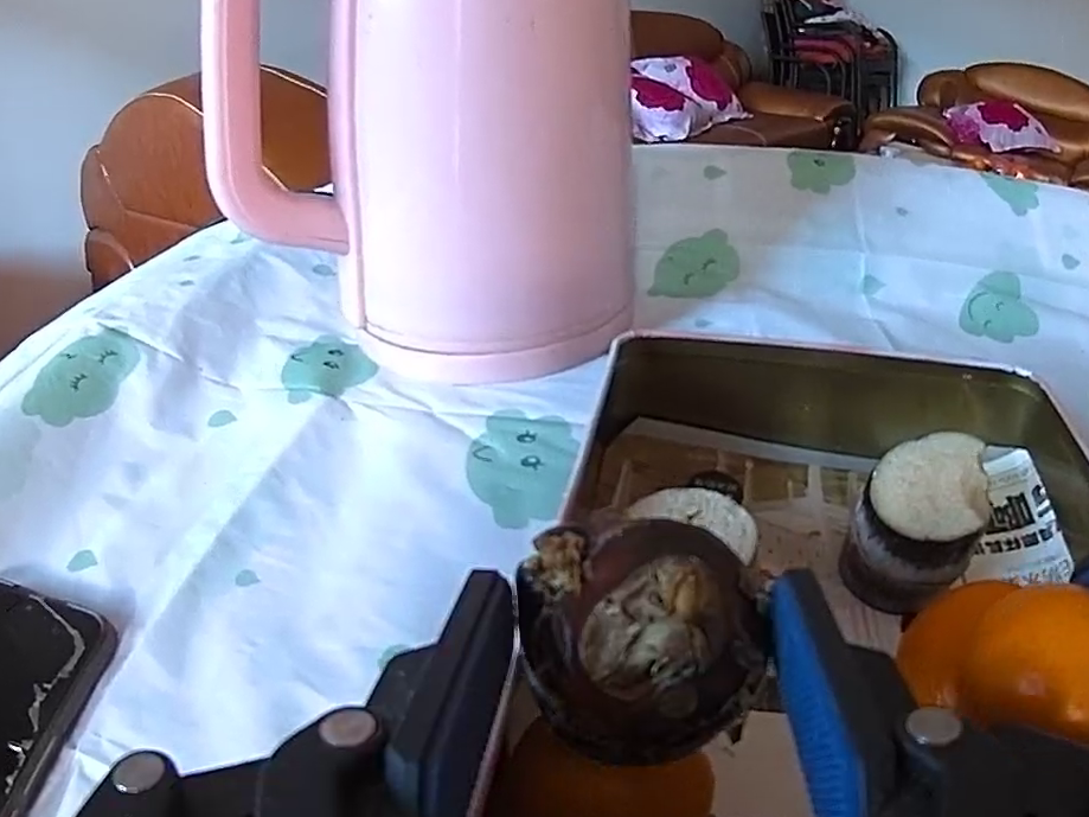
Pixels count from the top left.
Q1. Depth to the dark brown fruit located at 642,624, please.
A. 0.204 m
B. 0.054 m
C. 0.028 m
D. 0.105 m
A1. D

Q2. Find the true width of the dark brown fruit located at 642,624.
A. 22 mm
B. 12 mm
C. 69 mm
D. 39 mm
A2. D

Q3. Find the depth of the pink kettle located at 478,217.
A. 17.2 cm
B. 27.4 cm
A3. B

